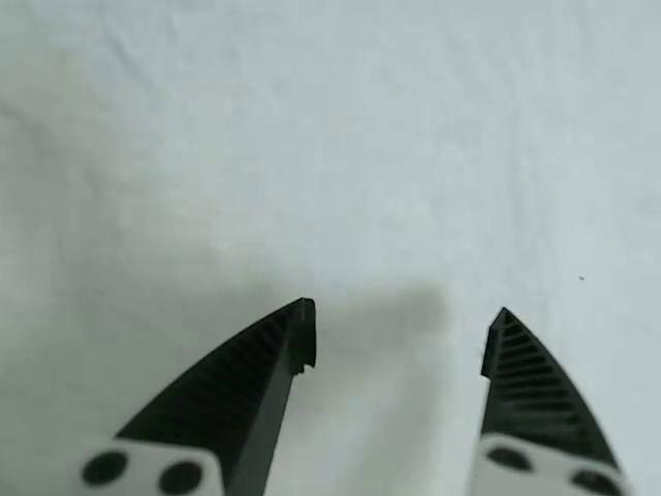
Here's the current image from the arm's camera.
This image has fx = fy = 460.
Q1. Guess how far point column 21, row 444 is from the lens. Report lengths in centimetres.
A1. Around 12.8 cm.

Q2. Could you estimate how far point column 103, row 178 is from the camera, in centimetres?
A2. Around 13.8 cm.

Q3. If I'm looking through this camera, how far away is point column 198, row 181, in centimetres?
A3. Around 13.8 cm.

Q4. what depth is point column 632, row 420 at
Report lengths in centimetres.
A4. Around 13.2 cm.

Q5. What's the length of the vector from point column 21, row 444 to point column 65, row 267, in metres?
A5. Around 0.050 m.

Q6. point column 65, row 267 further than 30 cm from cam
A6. No.

